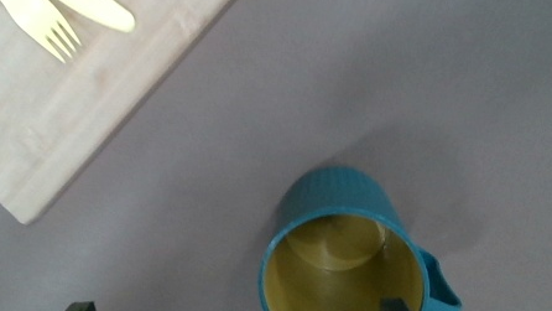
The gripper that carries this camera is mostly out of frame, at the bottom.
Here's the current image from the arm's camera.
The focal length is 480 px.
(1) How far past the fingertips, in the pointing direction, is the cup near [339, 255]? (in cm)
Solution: 14.7 centimeters
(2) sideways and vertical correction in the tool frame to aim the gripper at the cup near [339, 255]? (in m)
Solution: right: 0.058 meters, then down: 0.037 meters
